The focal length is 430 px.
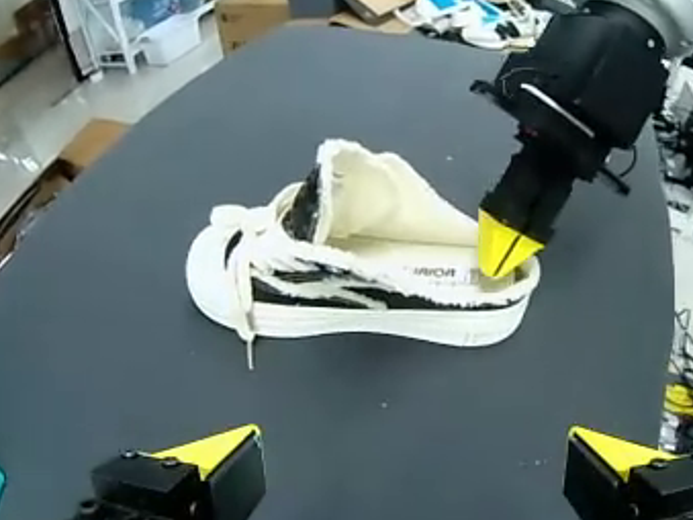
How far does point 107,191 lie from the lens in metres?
0.46

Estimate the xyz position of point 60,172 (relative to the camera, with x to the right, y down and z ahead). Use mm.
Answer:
(-1105, -336, 1363)

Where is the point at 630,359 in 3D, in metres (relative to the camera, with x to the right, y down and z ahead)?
(0.215, 0.076, 0.273)

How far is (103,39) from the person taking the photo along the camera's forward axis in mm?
2536

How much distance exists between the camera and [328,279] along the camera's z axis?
0.26 m

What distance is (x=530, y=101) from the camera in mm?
208

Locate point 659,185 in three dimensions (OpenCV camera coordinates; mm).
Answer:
(351, -92, 394)

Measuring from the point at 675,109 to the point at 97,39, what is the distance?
375.7cm

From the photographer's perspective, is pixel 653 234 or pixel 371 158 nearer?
pixel 371 158

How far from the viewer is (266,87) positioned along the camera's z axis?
573 mm

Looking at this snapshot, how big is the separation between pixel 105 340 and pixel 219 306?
124mm

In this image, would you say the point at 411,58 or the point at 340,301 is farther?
the point at 411,58

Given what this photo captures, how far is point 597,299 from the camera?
30.9cm

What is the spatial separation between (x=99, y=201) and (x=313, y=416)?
1.216 feet

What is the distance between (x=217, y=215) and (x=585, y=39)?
0.26 meters

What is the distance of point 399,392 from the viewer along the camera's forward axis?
0.28 m

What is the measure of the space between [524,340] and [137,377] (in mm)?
300

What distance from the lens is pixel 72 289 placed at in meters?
0.37

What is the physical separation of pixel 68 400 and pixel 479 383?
33.2 cm

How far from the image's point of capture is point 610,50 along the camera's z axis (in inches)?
7.25

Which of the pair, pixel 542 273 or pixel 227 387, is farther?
pixel 542 273

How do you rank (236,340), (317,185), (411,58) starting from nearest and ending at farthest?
1. (317,185)
2. (236,340)
3. (411,58)

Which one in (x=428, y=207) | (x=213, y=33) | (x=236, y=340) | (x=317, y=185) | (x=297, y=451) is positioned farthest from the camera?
(x=213, y=33)
